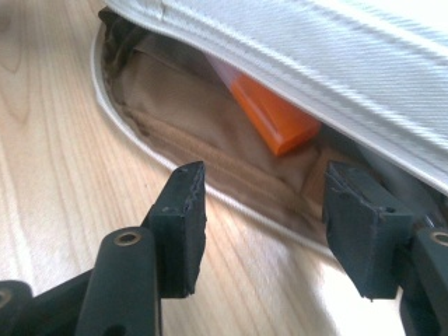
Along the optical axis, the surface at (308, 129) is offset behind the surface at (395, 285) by 6.0cm.
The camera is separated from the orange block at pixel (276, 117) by 13.3cm.
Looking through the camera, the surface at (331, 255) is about 12.3cm away.
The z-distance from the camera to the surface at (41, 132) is 16.1cm.
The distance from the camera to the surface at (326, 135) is 13.7cm.
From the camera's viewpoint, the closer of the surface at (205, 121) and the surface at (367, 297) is the surface at (367, 297).
